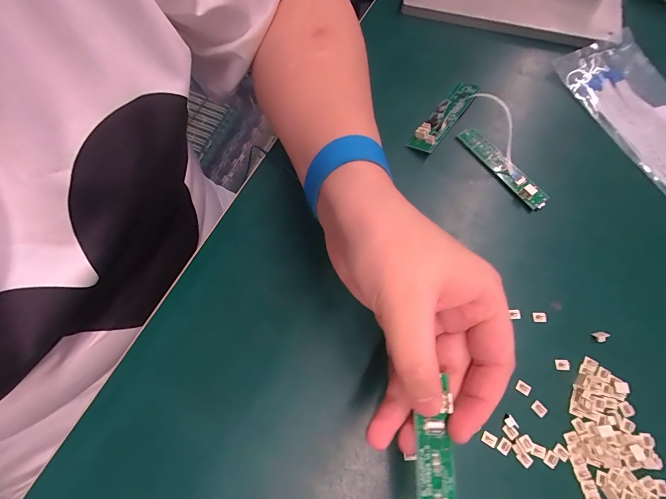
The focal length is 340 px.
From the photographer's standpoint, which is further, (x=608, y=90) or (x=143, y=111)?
(x=608, y=90)

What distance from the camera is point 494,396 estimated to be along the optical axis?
14.9cm

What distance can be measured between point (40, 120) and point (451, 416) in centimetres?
22.6

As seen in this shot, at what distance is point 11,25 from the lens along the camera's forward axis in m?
0.14

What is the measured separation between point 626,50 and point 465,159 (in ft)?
0.77

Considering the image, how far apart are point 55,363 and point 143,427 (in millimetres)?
82

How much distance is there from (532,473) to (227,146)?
0.67 meters

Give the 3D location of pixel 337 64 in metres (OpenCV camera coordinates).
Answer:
(0.003, -0.121, 0.220)

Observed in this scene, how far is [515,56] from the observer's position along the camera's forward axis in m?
0.34

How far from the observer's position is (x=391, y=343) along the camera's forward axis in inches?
5.69

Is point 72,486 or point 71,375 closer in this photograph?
point 72,486

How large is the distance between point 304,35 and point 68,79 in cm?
14.1

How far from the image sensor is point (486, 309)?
15.2cm

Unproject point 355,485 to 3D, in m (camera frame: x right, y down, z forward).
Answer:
(0.013, 0.135, 0.192)

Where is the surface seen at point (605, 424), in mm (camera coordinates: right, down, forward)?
(164, 106, 203)

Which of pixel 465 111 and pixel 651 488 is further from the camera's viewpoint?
pixel 465 111

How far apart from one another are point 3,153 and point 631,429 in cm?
36.2

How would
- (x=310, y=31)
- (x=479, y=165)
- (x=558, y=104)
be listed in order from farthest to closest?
(x=558, y=104) > (x=479, y=165) > (x=310, y=31)

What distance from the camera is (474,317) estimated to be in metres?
0.15

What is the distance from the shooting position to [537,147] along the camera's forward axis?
30.0cm

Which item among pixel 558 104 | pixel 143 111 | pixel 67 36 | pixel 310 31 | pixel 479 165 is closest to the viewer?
pixel 67 36

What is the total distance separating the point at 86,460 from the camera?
19.0 cm

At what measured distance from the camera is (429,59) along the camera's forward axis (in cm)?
32.6
